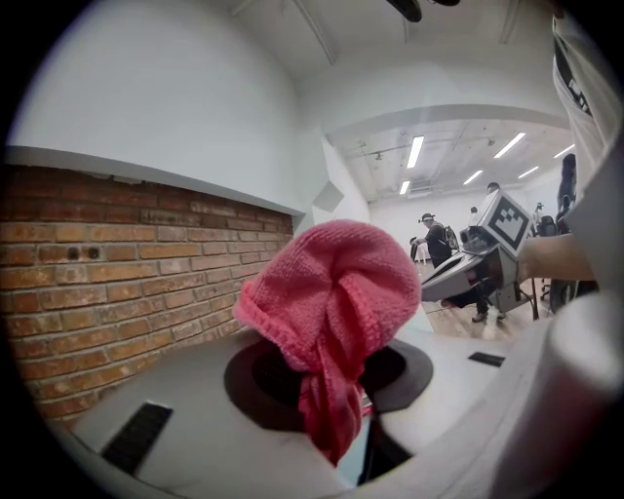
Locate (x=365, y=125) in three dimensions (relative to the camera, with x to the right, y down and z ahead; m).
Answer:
(0.373, -0.994, 0.978)

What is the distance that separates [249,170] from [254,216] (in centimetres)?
26.1

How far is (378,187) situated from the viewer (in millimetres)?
4609

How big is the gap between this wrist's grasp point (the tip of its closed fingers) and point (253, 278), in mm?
695

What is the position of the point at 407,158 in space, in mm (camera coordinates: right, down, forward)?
(2057, -2072, 2866)

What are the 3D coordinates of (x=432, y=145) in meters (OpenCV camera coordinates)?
(2.513, -2.246, 2.412)

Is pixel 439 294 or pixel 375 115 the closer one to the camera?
pixel 439 294

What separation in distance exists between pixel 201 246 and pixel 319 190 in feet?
2.56

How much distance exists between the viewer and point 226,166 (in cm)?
47.4

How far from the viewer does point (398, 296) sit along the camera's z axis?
6.3cm

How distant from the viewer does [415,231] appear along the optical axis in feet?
15.18

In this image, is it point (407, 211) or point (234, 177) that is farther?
point (407, 211)

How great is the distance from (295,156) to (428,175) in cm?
498.5

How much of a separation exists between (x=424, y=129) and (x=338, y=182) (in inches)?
100.67

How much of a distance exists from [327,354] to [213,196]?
2.367 ft

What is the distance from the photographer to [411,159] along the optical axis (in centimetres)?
264.9

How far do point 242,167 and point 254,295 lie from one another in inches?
26.38

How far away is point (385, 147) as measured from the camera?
2.55 metres

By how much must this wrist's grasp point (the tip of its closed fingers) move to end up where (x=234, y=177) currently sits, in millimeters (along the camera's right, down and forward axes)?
(-348, -327, 400)

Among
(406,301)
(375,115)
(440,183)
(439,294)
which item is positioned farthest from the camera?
(440,183)

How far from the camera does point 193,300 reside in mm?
424

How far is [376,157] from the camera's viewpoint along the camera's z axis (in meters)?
2.73

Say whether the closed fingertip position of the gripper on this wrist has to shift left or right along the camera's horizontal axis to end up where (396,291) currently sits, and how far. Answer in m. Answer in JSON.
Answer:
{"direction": "right", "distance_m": 0.029}

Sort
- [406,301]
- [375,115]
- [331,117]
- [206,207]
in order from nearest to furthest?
[406,301] < [206,207] < [375,115] < [331,117]

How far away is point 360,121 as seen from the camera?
93.2cm

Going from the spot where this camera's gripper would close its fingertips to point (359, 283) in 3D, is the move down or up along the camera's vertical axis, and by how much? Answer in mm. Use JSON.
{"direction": "up", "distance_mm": 35}

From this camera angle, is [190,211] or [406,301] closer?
[406,301]
